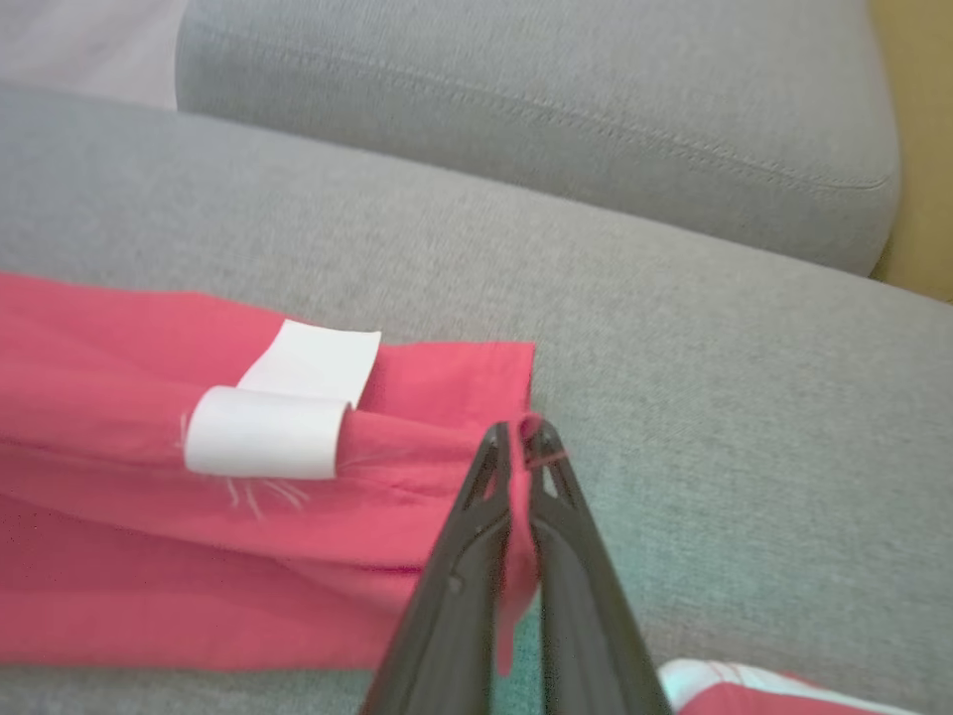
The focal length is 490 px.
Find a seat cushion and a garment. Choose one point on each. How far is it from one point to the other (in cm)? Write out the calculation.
Seat cushion: at (692, 112), depth: about 30.8 cm
Garment: at (73, 554), depth: about 10.8 cm
Gap across the image: about 30.6 cm
Depth gap = 30.8 - 10.8 = 20.0 cm
Total distance = sqrt(gap across the image^2 + depth gap^2) = sqrt(30.6^2 + 20.0^2) = 36.6 cm
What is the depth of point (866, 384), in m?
0.19
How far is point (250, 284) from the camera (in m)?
0.17
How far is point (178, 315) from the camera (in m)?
0.14
